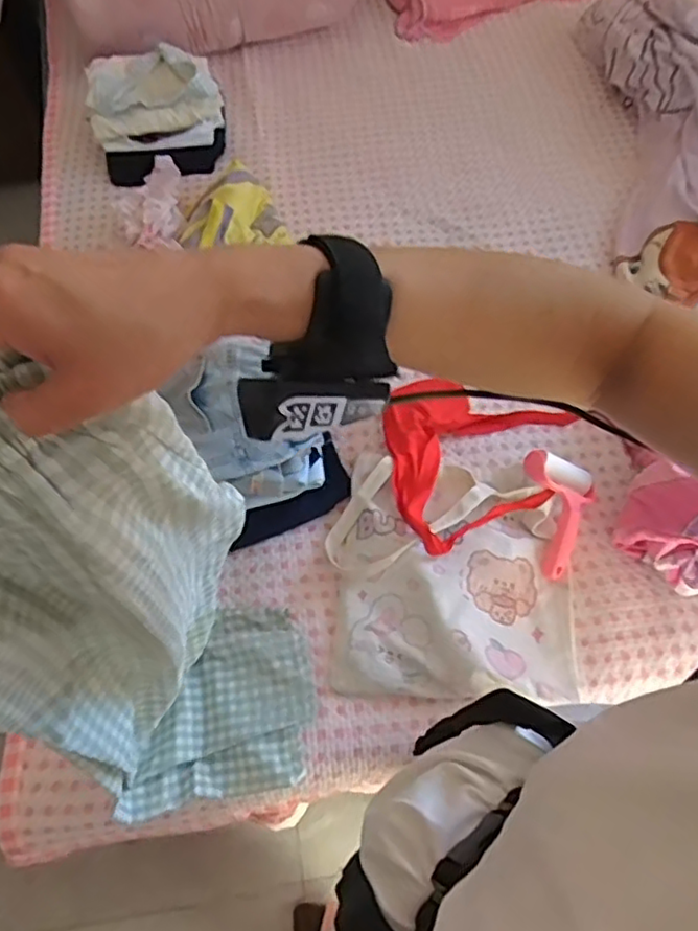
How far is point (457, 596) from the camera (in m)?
0.91
